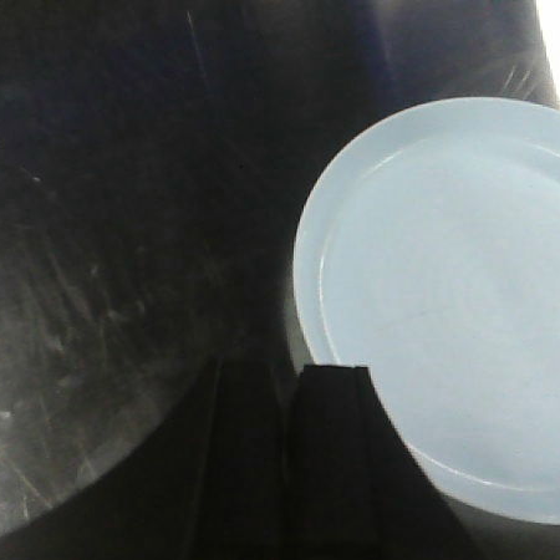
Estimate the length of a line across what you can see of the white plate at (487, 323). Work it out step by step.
Real size ~ 18.2 cm
Edge pixels: (487, 98), (487, 509)
Size in pixels = 509 - 98 = 411 px
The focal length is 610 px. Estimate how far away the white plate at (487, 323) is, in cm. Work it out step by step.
Depth = focal length * real size / size in pixels = 610 * 18.2 / 411 = 27.0 cm
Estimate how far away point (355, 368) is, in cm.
10.8
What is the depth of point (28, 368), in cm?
24.1
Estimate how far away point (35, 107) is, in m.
0.289
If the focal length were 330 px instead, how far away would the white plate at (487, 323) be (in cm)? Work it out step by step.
Depth = focal length * real size / size in pixels = 330 * 18.2 / 411 = 14.6 cm
